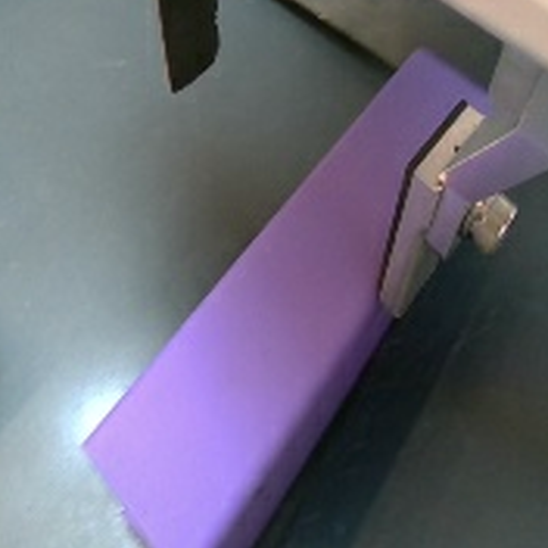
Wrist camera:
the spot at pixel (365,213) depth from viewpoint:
0.143 metres
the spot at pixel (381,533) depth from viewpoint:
0.131 metres
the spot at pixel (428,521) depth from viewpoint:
0.127 metres
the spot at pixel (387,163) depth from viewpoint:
0.152 metres
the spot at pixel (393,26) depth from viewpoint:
0.247 metres
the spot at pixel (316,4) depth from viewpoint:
0.264 metres
